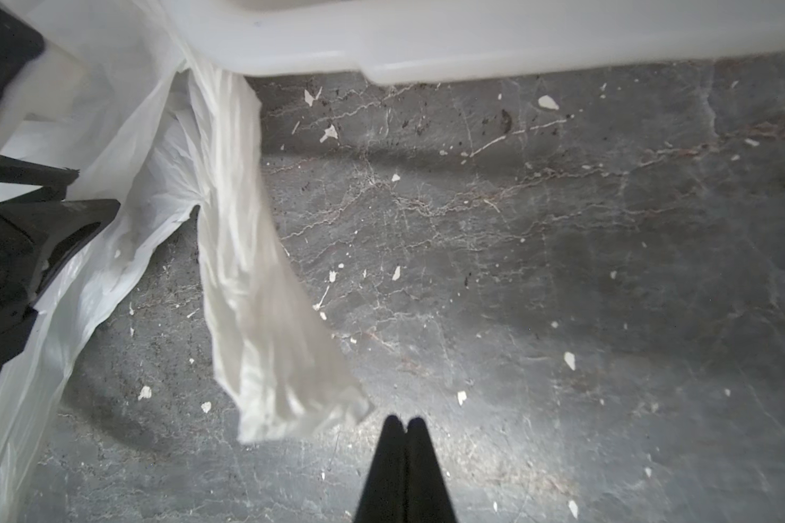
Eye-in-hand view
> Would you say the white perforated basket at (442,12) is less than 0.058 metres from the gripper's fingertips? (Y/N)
N.
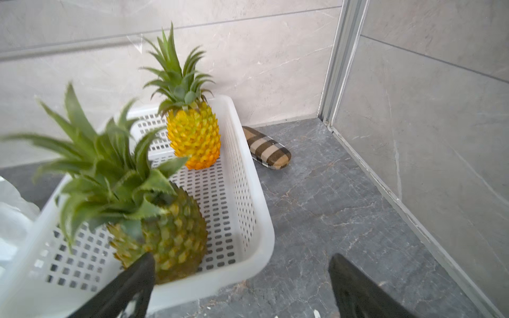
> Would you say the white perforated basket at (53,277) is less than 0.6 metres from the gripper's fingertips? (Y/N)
Y.
